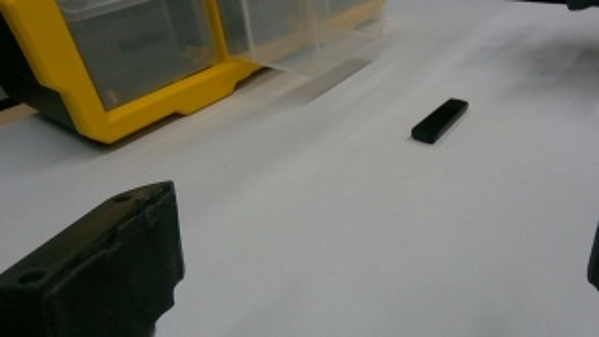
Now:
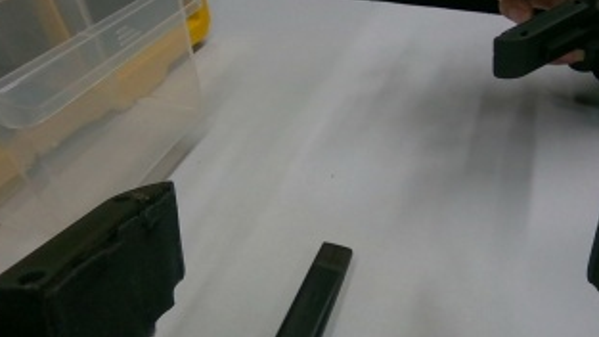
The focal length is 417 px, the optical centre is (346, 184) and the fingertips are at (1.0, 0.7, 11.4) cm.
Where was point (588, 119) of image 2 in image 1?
out of view
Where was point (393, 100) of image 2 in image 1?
[510, 51]
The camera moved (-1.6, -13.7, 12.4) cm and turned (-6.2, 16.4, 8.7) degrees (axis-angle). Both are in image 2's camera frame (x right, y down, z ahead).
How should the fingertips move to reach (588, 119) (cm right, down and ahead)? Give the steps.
Same point in image 1: out of view, so can't triangulate
Depth by eye: about 29.8 cm
Right of the camera: about 17.5 cm
Down from the camera: about -4.7 cm
Offset = (right, down, depth) - fingertips = (17.5, -4.7, 29.8) - (1.0, 0.7, 11.4) = (16.5, -5.4, 18.4) cm
If I closed now, would that point be between the fingertips? no
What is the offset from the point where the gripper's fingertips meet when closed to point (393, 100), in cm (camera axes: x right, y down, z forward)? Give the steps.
Same point in image 1: (510, 51)
Lens distortion: small
With the camera's turn undone = (510, 51) rotated by (6.2, -16.4, -8.7) degrees = (363, -5)
Shift in y = -5 - 100 = -105 px
Pixels from centre = -5 - 184 = -189 px
Depth = (focal length * move down - pixels from centre * move ahead) / shift = (417 * (-13.7) - (-189) * 12.4) / (-105) = (-5712.9 - (-2343.6)) / (-105) = -3369.3 / (-105) = 32.1 cm
Right of the camera = (x - centre x) * depth / focal length = (393 - 346) * 32.1 / 417 = 3.6 cm
Down from the camera = (y - centre y) * depth / focal length = (100 - 184) * 32.1 / 417 = -6.5 cm
Offset = (right, down, depth) - fingertips = (3.6, -6.5, 32.1) - (1.0, 0.7, 11.4) = (2.6, -7.2, 20.7) cm
If I closed now, would that point be between the fingertips? no
